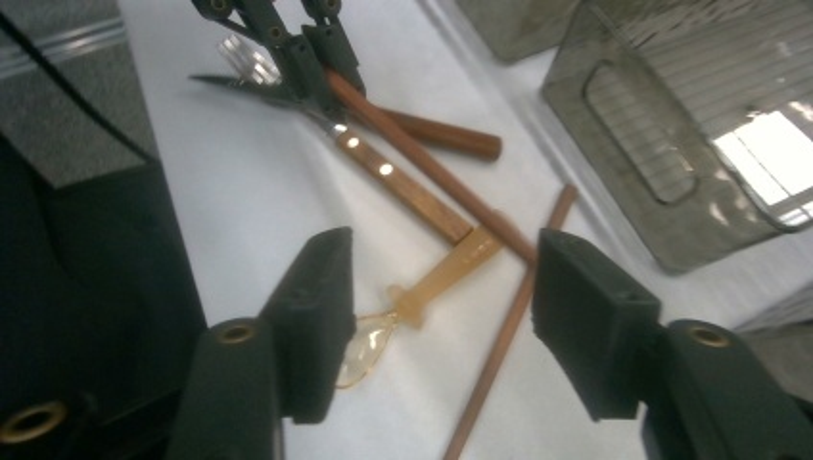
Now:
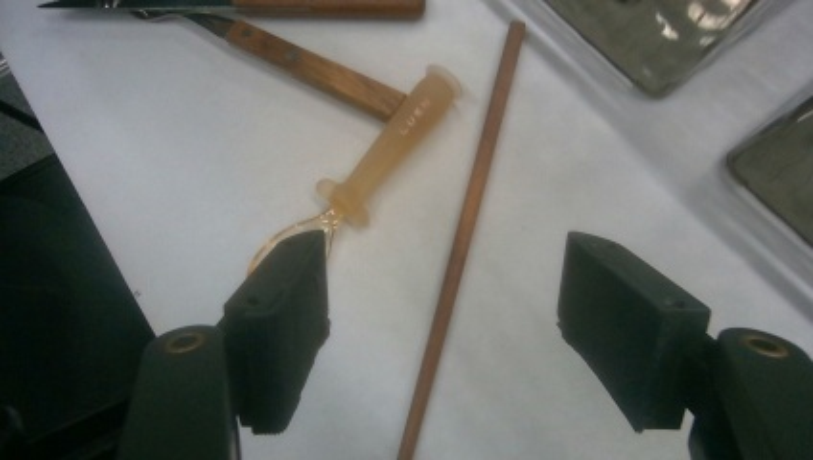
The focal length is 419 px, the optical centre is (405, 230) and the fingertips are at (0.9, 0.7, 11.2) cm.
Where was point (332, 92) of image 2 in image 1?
[413, 209]
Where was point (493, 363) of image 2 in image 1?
out of view
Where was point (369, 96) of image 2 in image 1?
[442, 221]
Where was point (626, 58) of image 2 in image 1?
[651, 237]
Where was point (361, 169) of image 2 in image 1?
[425, 282]
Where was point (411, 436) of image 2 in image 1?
out of view
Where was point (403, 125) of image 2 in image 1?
[467, 256]
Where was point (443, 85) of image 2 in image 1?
[504, 226]
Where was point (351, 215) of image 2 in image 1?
[408, 317]
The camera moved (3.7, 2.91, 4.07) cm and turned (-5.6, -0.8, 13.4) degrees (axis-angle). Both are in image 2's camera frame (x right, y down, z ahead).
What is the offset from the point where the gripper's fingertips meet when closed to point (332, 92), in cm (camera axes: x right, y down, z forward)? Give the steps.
Match in image 1: (413, 209)
Lens distortion: small
Without the rotation = (413, 209) rotated by (5.6, 0.8, -13.4) degrees = (409, 166)
Parallax in x = 409 - 332 = 77 px
Pixels from centre = 409 - 405 = 4 px
Depth = (focal length · move right - pixels from centre · move ahead) / parallax = (419 · 3.7 - 4 · 4.07) / 77 = (1550.3 - 16.28) / 77 = 1534.02 / 77 = 19.9 cm
Right of the camera = (x - centre x) · depth / focal length = (332 - 405) · 19.9 / 419 = -3.5 cm
Down from the camera = (y - centre y) · depth / focal length = (92 - 230) · 19.9 / 419 = -6.6 cm
From the fingertips = (right, down, depth) - fingertips = (-3.5, -6.6, 19.9) - (0.9, 0.7, 11.2) = (-4.4, -7.3, 8.7) cm
Between the fingers? no
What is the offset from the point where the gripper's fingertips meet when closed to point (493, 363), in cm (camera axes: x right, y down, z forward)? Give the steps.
Match in image 1: out of view, so can't triangulate
Estimated depth ≈ 16.8 cm
Right of the camera = (x - centre x) · depth / focal length = (493 - 405) · 16.8 / 419 = 3.5 cm
Down from the camera = (y - centre y) · depth / focal length = (363 - 230) · 16.8 / 419 = 5.3 cm
From the fingertips = (right, down, depth) - fingertips = (3.5, 5.3, 16.8) - (0.9, 0.7, 11.2) = (2.6, 4.6, 5.6) cm
Between the fingers? no
